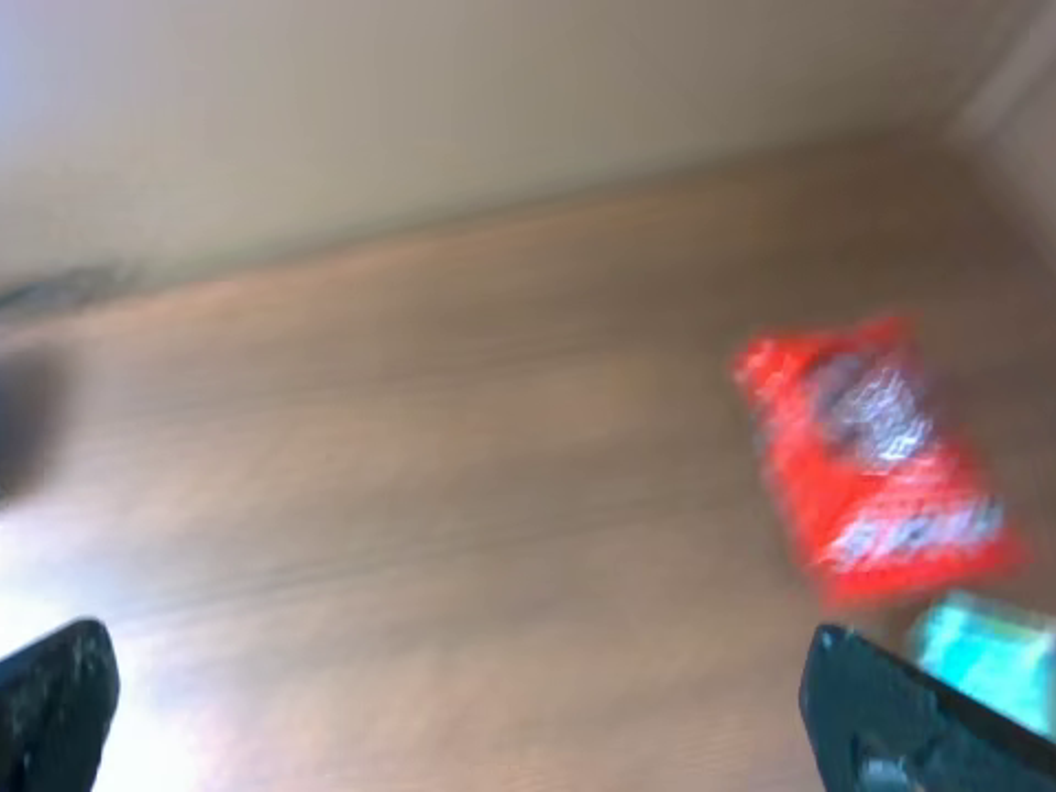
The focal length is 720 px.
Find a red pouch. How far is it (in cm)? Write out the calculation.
Location: (889, 504)
Edges: (818, 333), (924, 587)
Size in the image = sqrt((924 - 818)^2 + (587 - 333)^2) = 275 px
Real size: about 15.8 cm
Distance from the camera = focal length * real size / size in the image = 720 * 15.8 / 275 = 41.4 cm
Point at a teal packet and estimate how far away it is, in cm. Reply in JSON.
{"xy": [986, 645], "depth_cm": 36.8}
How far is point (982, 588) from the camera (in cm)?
39.3
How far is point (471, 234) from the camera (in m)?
0.52
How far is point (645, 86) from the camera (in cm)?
46.8
